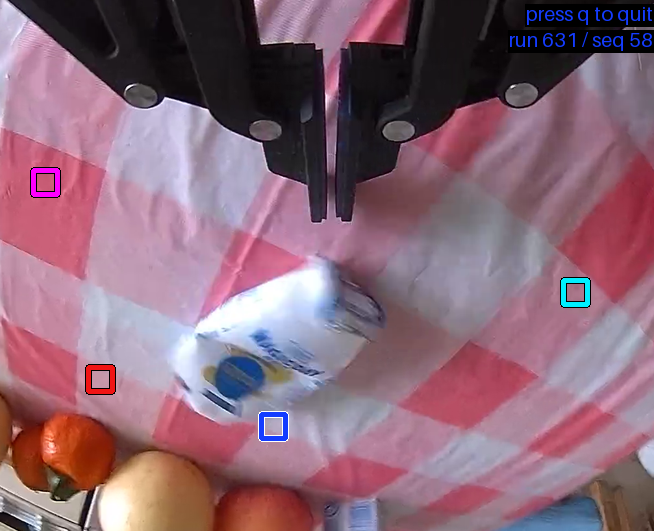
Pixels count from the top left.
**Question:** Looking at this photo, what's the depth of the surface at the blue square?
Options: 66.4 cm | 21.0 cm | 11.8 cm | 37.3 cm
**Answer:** 21.0 cm

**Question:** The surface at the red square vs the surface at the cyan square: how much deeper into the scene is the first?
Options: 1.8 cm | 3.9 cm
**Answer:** 3.9 cm

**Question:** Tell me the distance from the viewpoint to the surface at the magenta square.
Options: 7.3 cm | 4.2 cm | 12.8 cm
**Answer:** 12.8 cm

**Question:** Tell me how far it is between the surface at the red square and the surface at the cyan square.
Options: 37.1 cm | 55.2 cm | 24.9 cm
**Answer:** 24.9 cm

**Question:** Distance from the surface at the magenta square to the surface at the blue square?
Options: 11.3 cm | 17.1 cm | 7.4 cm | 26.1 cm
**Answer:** 17.1 cm

